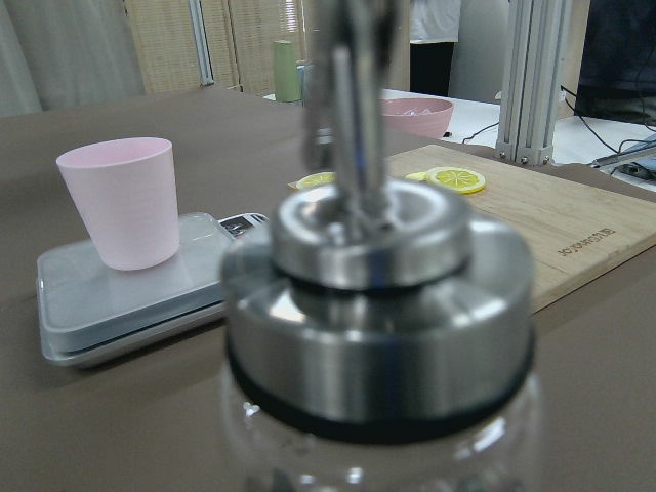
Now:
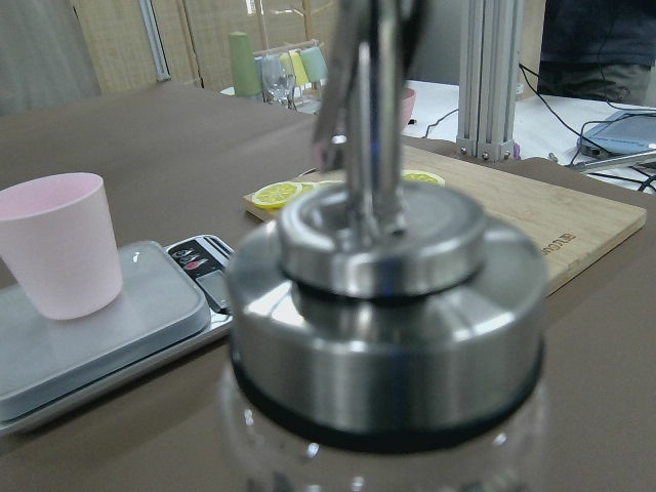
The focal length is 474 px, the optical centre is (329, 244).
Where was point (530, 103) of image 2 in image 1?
[568, 122]
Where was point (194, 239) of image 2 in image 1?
[242, 216]
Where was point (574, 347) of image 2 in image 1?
[612, 330]
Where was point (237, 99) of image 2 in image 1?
[278, 104]
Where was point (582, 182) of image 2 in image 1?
[622, 187]
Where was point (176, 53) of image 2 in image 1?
[219, 62]
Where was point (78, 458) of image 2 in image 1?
[130, 394]
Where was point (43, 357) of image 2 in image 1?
[103, 301]
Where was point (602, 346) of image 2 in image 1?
[640, 330]
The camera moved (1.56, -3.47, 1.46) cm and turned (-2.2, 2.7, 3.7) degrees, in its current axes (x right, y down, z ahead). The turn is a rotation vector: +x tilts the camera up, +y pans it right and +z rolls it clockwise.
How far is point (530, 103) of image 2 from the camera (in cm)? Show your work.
In image 1: (568, 122)
Lens distortion: small
With the camera's turn undone = (568, 122) rotated by (2.2, -2.7, -3.7) degrees = (534, 91)
Parallax in y = 91 − 103 = -12 px
Pixels from centre = 91 − 244 = -153 px
Depth = (focal length × move down − pixels from centre × move ahead) ÷ parallax = (474 × (-3.47) − (-153) × 1.46) ÷ (-12) = (-1644.78 − (-223.38)) ÷ (-12) = -1421.4 ÷ (-12) = 118.5 cm
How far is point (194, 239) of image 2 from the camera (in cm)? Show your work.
In image 1: (242, 216)
Lens distortion: small
With the camera's turn undone = (242, 216) rotated by (2.2, -2.7, -3.7) degrees = (216, 204)
Parallax in y = 204 − 239 = -35 px
Pixels from centre = 204 − 244 = -40 px
Depth = (focal length × move down − pixels from centre × move ahead) ÷ parallax = (474 × (-3.47) − (-40) × 1.46) ÷ (-35) = (-1644.78 − (-58.4)) ÷ (-35) = -1586.38 ÷ (-35) = 45.3 cm
